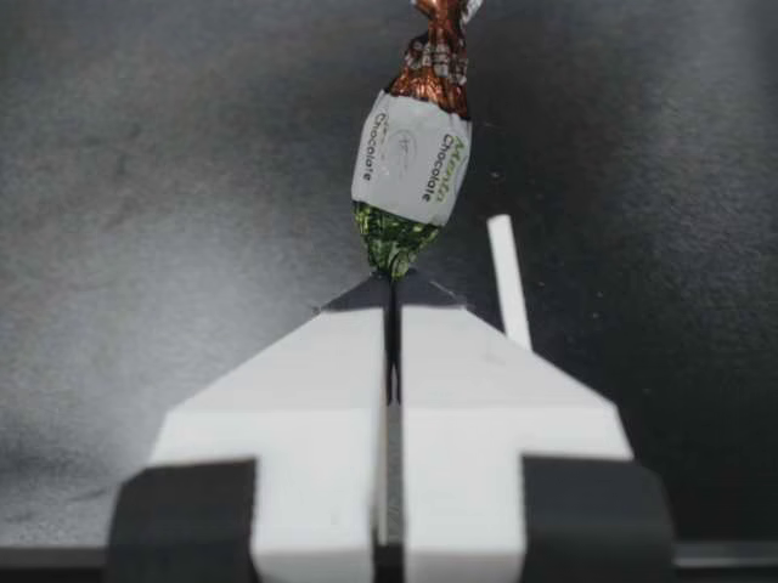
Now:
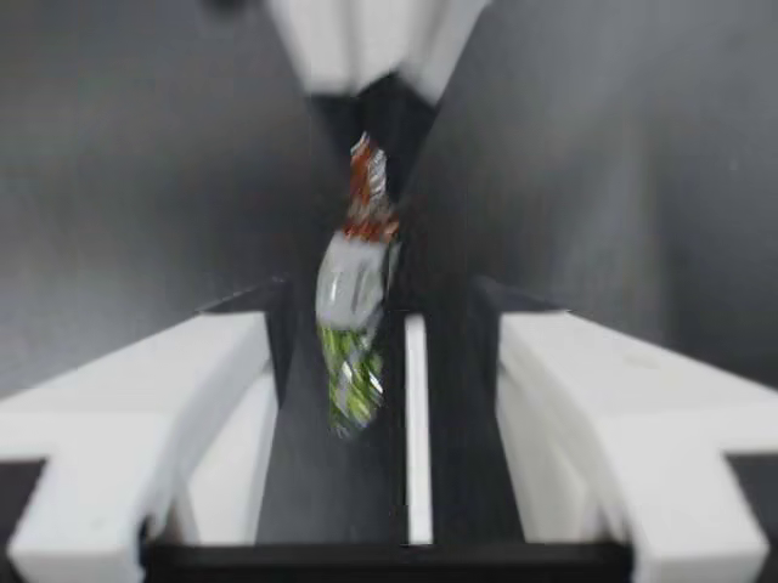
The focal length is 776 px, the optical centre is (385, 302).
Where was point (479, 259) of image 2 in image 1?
[568, 146]
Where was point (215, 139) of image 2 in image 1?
[264, 73]
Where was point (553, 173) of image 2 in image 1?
[640, 27]
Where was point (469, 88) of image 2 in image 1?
out of view
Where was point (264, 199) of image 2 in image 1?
[326, 128]
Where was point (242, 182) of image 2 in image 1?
[300, 114]
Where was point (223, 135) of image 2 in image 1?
[270, 67]
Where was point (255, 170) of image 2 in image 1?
[311, 98]
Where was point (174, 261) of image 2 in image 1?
[248, 213]
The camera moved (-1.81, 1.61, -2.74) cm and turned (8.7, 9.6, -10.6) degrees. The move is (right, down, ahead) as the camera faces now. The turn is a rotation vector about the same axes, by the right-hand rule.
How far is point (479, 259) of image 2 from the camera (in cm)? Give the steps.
In image 1: (568, 146)
Lens distortion: small
Without the rotation = (568, 146) rotated by (-8.7, -9.6, 10.6) degrees = (447, 291)
Parallax in x = 447 - 479 = -32 px
Pixels from centre = 447 - 385 = 62 px
Depth = (focal length * move right - pixels from centre * move ahead) / parallax = (776 * (-1.81) - 62 * (-2.74)) / (-32) = (-1404.56 - (-169.88)) / (-32) = -1234.68 / (-32) = 38.6 cm
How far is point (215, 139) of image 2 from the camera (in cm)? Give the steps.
In image 1: (264, 73)
Lens distortion: small
Without the rotation = (264, 73) rotated by (-8.7, -9.6, 10.6) degrees = (168, 160)
Parallax in x = 168 - 215 = -47 px
Pixels from centre = 168 - 385 = -217 px
Depth = (focal length * move right - pixels from centre * move ahead) / parallax = (776 * (-1.81) - (-217) * (-2.74)) / (-47) = (-1404.56 - 594.58) / (-47) = -1999.14 / (-47) = 42.5 cm
